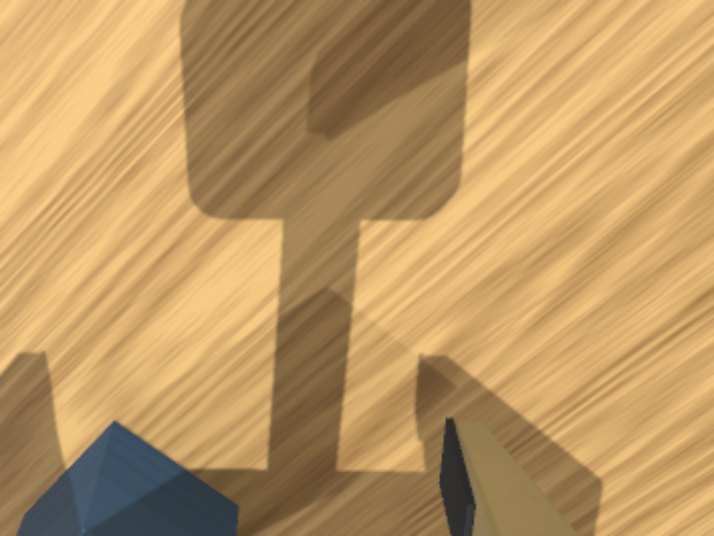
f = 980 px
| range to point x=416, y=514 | 23cm |
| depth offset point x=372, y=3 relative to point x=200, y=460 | -4cm |
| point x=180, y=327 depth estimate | 20cm |
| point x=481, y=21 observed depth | 18cm |
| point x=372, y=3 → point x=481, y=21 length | 2cm |
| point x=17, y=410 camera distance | 21cm |
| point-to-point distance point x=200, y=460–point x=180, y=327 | 3cm |
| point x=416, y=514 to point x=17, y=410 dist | 9cm |
